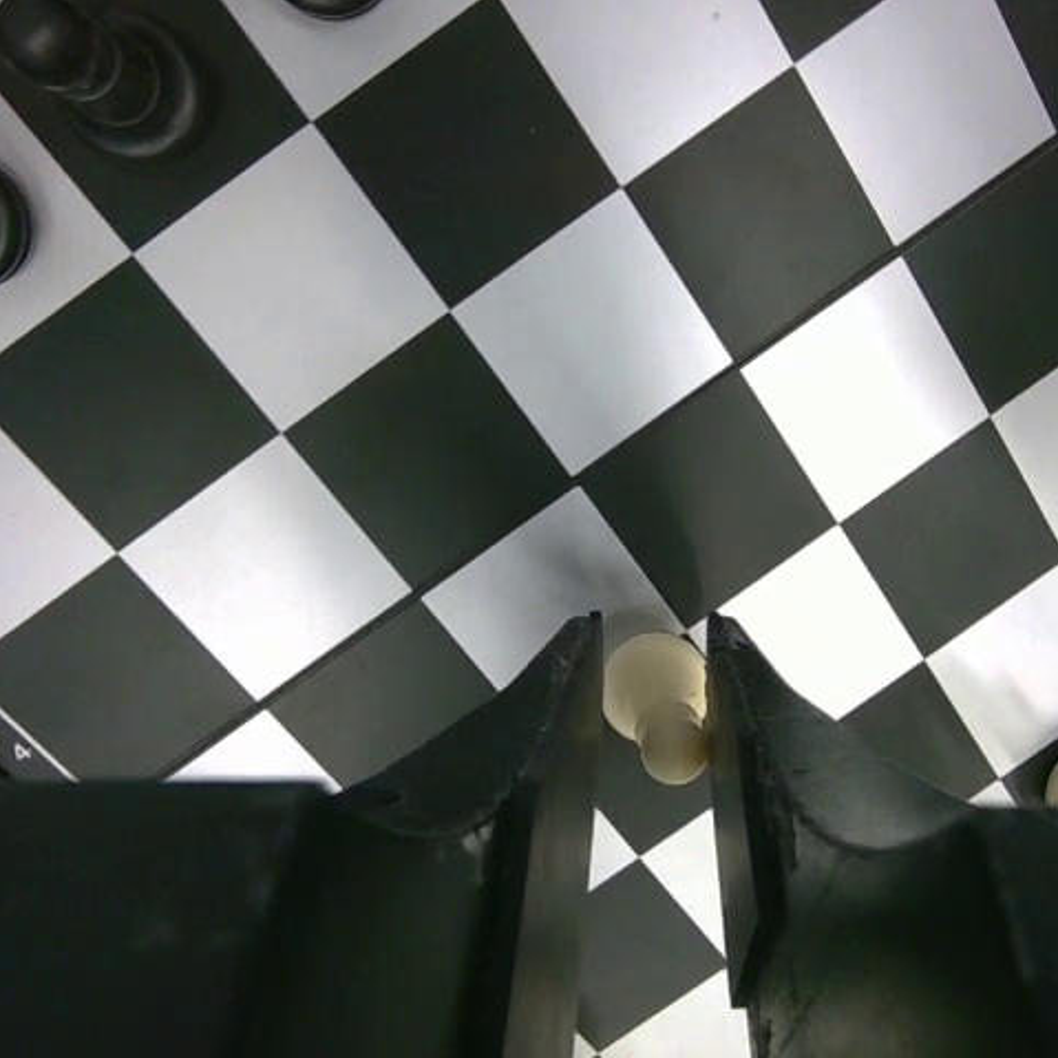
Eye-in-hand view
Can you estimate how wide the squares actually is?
3.5 cm.
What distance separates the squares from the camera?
14.9 cm.
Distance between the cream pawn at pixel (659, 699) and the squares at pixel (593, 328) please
6.5 cm.
